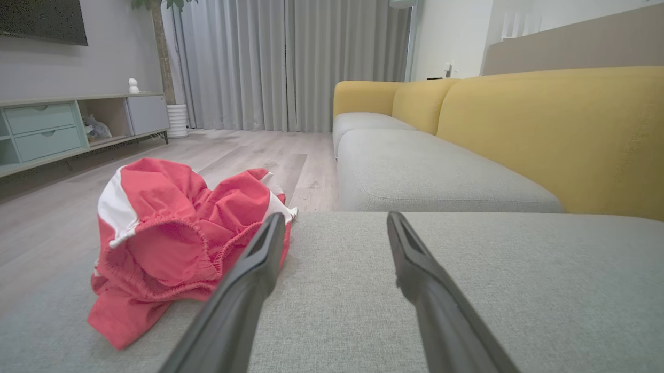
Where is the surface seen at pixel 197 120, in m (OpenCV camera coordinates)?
(-1.826, -0.896, 3.598)

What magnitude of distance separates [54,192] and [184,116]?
1.723 m

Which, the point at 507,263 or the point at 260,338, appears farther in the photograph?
the point at 507,263

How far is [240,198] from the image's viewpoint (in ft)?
0.962

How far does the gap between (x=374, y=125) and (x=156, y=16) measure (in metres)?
2.549

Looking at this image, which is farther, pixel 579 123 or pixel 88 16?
pixel 88 16

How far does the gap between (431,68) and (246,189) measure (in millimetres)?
2721

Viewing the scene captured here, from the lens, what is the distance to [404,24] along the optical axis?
10.809ft

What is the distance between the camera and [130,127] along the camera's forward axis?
215.2 cm

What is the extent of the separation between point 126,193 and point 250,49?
3.659 meters

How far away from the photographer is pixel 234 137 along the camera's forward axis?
311.6 centimetres

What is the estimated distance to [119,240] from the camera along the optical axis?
0.204 m

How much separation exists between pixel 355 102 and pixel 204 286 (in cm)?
274.6

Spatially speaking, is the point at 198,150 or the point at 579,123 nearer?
the point at 579,123

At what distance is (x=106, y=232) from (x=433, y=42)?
2.943 meters

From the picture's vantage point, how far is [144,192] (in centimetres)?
24.5

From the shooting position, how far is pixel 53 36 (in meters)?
1.703

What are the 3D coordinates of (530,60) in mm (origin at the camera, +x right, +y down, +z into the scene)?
(991, -635, 1287)

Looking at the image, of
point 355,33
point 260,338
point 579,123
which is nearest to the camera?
point 260,338

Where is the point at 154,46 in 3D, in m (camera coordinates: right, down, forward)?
(-1.932, -1.530, 2.850)

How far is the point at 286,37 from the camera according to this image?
3315 millimetres

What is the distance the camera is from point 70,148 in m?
1.620

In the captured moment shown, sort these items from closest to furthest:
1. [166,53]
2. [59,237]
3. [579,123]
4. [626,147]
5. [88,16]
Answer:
[626,147] < [579,123] < [59,237] < [88,16] < [166,53]
